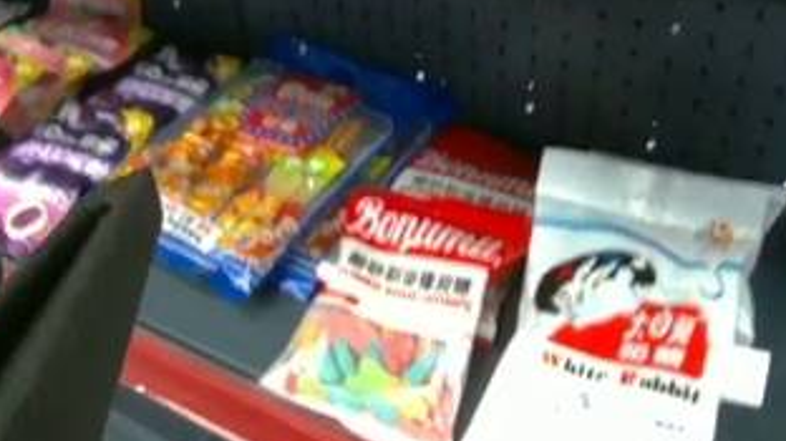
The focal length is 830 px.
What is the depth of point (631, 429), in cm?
45.0
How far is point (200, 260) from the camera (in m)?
0.550
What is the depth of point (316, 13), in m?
0.685
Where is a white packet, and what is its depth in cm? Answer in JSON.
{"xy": [626, 356], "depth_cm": 47.2}
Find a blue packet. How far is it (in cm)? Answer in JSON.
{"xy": [419, 104], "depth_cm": 65.1}
